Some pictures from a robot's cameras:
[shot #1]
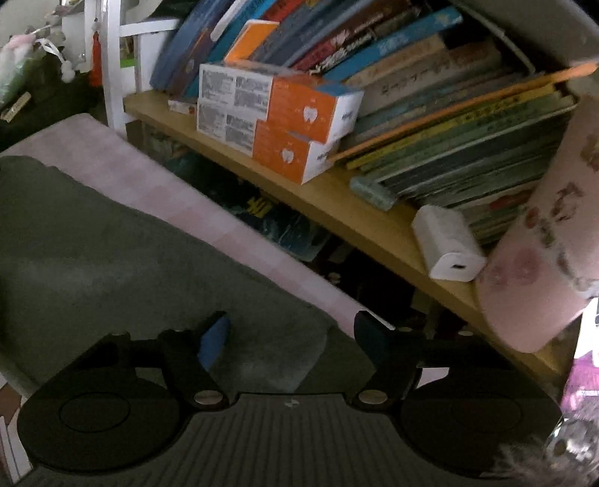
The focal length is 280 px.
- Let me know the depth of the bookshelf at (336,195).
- 8.8 inches
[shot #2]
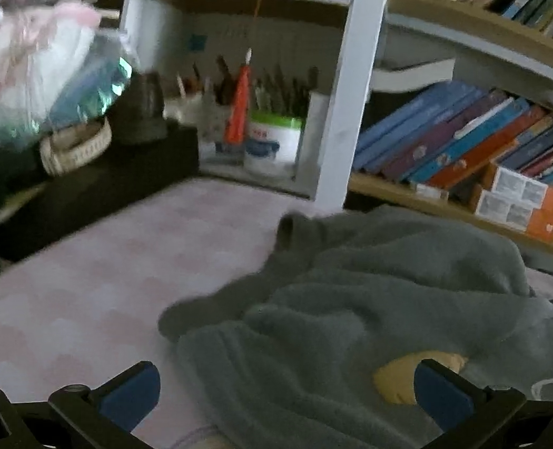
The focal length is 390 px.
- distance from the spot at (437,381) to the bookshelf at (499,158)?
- 20.7 inches
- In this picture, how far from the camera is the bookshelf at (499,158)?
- 20.8 inches
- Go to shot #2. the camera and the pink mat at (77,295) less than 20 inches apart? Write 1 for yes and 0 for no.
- 1
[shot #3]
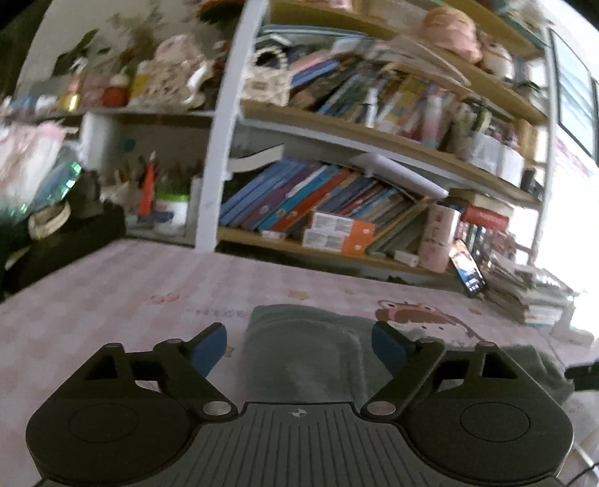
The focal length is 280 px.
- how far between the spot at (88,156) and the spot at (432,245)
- 37.1 inches
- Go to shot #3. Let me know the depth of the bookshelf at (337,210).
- 26.0 inches
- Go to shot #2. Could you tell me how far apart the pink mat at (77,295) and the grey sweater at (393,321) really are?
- 8.3 inches
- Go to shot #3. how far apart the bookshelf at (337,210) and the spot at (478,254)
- 18.0 inches
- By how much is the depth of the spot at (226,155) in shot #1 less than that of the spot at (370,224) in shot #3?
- 14.8 inches
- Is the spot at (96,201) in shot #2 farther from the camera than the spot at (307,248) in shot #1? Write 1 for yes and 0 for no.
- 1
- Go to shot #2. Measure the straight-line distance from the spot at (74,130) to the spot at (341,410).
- 17.5 inches
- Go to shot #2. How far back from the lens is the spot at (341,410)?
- 6.4 inches
